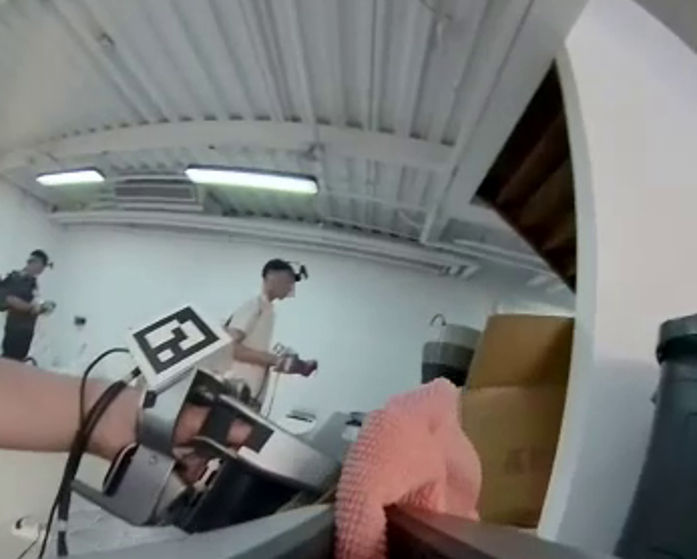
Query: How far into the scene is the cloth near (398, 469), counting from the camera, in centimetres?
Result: 8.9 cm
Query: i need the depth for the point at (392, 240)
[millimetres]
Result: 3686 mm
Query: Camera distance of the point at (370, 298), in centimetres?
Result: 371.9 cm
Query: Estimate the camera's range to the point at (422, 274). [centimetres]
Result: 380.8 cm
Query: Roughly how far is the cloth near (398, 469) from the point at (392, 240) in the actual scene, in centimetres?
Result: 367.3 cm
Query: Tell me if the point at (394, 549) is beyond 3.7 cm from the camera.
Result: yes
